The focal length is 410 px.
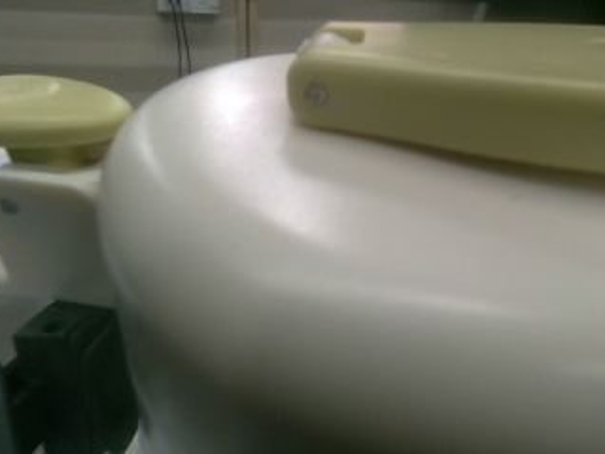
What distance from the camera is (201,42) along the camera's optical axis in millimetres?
1248

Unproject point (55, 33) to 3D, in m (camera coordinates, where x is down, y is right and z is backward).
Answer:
(-0.504, -0.640, -1.100)

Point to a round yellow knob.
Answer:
[31,114]

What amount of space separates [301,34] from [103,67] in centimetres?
60.5

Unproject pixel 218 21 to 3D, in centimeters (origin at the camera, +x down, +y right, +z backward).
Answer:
(-61.1, -24.9, -123.5)

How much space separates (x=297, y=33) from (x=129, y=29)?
1.647 feet

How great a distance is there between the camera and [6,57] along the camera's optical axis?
3.597 feet

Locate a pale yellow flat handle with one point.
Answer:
(532, 93)

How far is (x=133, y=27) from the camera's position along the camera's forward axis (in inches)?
45.42

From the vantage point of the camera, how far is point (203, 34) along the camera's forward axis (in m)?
1.24

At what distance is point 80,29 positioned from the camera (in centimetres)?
111.4

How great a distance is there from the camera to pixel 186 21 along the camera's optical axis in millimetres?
1203

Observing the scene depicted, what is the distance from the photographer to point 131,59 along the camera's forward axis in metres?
1.20

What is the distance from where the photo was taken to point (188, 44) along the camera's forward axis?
1238 mm
